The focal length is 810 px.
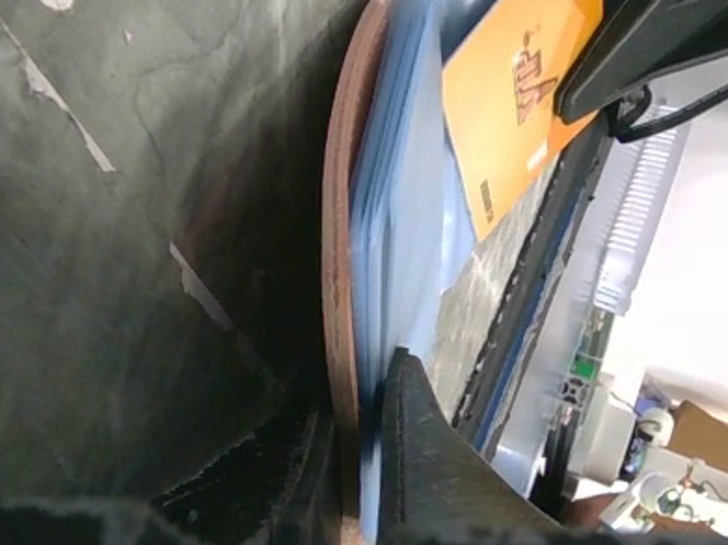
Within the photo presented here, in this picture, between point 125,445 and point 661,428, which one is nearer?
point 125,445

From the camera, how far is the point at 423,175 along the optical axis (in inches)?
5.64

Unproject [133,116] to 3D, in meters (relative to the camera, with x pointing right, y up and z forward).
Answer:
(-0.025, 0.017, 0.088)

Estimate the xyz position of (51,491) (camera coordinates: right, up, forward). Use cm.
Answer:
(-3.6, -2.6, 9.5)

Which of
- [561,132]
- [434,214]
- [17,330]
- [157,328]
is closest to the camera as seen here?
[17,330]

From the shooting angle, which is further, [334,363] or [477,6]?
[477,6]

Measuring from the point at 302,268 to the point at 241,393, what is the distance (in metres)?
0.02

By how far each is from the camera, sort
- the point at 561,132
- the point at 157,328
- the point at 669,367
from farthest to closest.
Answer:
the point at 669,367
the point at 561,132
the point at 157,328

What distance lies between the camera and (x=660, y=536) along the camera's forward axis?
3.2 centimetres

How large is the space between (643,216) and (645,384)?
1.89 m

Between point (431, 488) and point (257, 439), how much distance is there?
0.03 meters

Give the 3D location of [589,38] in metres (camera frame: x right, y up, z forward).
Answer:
(0.057, 0.059, 0.199)

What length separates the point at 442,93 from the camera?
146 millimetres

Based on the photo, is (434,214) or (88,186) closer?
(88,186)

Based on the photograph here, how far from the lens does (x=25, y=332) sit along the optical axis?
0.08m

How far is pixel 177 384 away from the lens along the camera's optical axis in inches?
4.50

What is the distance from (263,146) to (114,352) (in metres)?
0.04

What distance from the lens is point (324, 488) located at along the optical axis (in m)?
0.08

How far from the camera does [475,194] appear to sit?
18.3 cm

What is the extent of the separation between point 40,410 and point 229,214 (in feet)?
0.12

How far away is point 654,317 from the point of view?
6.777ft

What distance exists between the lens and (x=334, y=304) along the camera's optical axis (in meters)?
0.12

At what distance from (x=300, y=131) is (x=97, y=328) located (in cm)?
4.7
